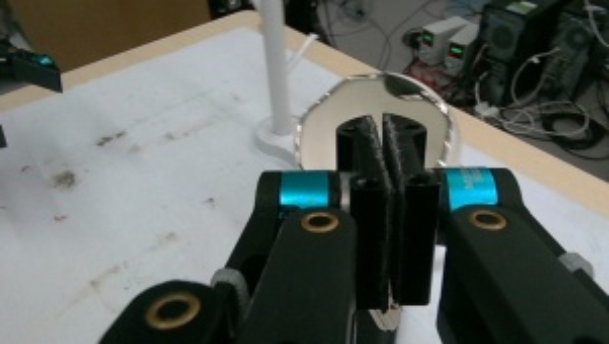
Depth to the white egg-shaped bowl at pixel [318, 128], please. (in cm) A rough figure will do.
38 centimeters
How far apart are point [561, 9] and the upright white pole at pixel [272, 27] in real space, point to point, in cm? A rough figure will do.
149 centimeters
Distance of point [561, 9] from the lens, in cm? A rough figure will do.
148 centimeters
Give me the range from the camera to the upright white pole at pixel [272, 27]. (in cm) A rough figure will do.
40 centimeters
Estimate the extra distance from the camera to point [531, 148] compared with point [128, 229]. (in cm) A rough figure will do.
7 centimeters
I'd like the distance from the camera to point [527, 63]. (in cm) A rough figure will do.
149 centimeters
